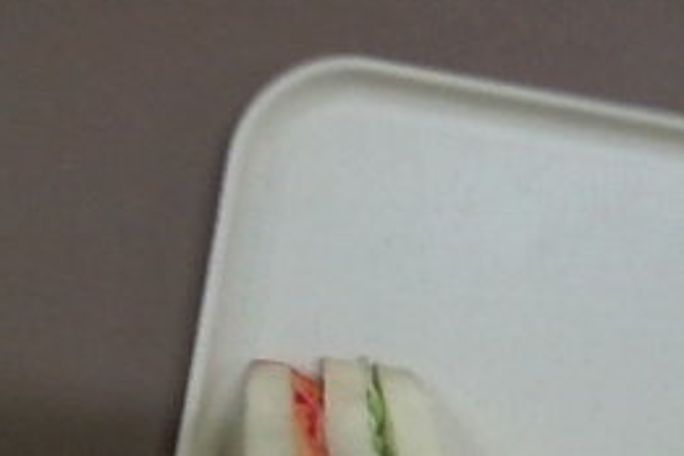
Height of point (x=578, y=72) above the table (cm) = 0.0
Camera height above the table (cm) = 29.9
